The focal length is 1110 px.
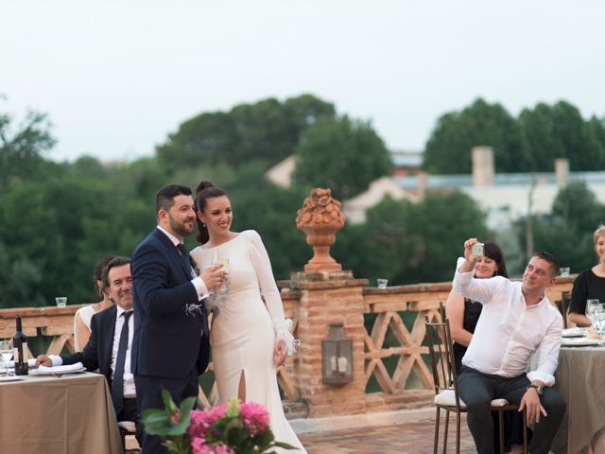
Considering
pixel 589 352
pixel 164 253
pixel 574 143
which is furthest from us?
pixel 574 143

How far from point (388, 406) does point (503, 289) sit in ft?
8.17

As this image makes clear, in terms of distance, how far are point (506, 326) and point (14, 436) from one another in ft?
8.37

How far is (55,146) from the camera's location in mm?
44938

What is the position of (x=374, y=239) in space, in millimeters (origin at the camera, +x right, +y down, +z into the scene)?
(3468, 612, 53469)

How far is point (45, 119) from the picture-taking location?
43.5 meters

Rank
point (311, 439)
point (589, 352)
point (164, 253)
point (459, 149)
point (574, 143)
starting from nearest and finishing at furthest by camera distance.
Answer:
point (164, 253), point (589, 352), point (311, 439), point (574, 143), point (459, 149)

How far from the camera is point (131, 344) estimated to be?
16.6ft

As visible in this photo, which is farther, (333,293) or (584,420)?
(333,293)

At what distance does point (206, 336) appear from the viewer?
16.5 feet

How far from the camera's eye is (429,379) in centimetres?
851

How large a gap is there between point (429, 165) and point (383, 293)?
58.7m

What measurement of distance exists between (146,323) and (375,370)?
3.78m

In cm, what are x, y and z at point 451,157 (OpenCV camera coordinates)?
(863, -403, 6462)

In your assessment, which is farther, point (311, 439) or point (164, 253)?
point (311, 439)

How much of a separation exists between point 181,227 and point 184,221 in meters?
0.03

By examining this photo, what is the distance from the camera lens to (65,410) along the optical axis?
5.09 meters

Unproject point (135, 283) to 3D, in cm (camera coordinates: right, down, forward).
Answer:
(-72, 24, 483)

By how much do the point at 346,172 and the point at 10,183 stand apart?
2490cm

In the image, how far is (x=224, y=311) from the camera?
5.14 metres

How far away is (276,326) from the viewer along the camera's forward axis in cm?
521

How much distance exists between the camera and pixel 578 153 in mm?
20953

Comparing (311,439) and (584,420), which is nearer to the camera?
(584,420)
